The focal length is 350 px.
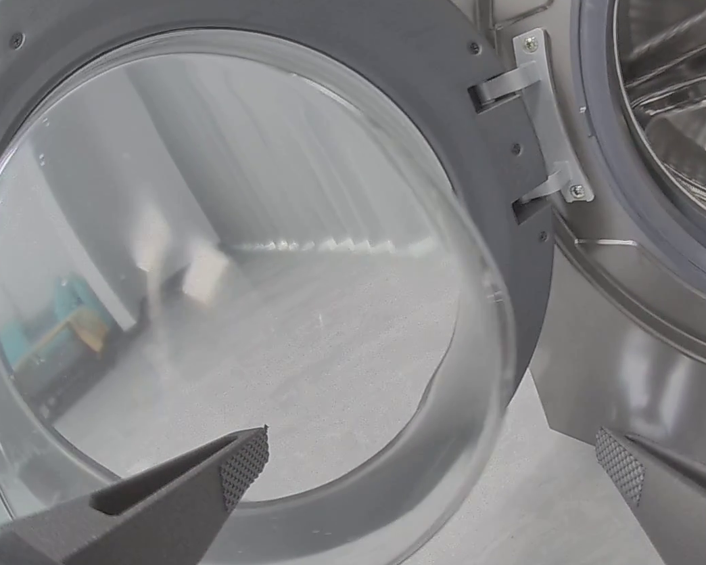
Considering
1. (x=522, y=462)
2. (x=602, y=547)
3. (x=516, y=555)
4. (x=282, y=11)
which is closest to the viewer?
(x=282, y=11)

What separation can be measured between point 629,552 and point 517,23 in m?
0.556

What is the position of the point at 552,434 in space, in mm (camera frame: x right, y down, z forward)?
(301, 246, 474)

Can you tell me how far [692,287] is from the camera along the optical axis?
181 millimetres

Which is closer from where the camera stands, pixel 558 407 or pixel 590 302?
pixel 590 302

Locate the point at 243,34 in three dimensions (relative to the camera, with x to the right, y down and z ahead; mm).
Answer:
(-61, -124, 156)

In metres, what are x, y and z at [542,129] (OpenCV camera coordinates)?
(0.131, -0.109, 0.211)

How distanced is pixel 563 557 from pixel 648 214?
0.423 meters

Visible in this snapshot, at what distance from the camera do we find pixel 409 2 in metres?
0.158

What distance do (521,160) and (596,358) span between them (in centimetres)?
23.3

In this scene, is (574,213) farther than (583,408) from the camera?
No

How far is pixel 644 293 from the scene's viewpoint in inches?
8.73

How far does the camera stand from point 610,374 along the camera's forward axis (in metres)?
0.294

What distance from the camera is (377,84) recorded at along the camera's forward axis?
0.562 ft

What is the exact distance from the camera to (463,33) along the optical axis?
0.167m

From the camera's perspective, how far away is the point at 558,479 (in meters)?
0.412

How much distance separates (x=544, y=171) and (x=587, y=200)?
5.4cm

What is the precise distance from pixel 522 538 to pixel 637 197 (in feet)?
1.473

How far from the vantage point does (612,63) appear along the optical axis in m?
0.152

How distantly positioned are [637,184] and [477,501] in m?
0.485

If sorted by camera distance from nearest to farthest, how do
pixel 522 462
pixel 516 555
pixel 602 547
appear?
pixel 602 547, pixel 516 555, pixel 522 462

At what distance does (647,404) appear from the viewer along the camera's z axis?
0.275 m
